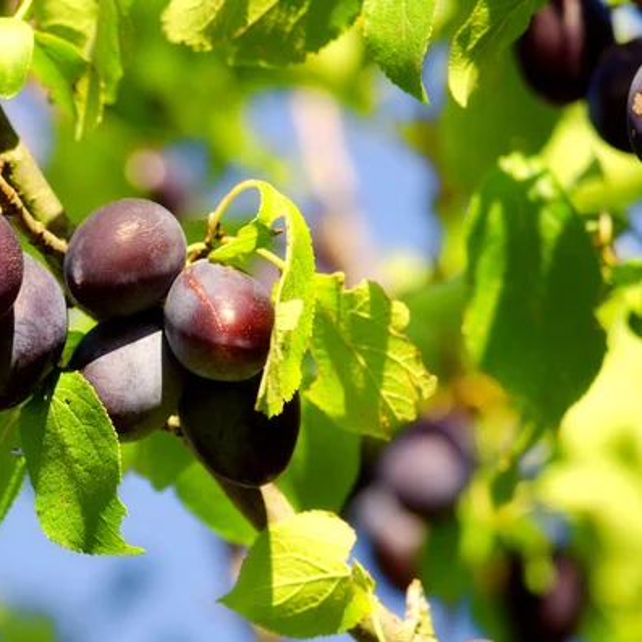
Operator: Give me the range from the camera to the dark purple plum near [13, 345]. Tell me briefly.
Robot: Looks like 20.4 inches.
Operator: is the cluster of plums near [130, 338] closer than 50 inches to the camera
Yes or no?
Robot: Yes.
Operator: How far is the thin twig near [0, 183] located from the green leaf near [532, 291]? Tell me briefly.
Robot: 7.3 inches
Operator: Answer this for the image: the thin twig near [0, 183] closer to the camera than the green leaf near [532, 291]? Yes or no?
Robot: Yes.
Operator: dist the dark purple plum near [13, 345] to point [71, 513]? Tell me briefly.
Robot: Straight line: 1.7 inches.
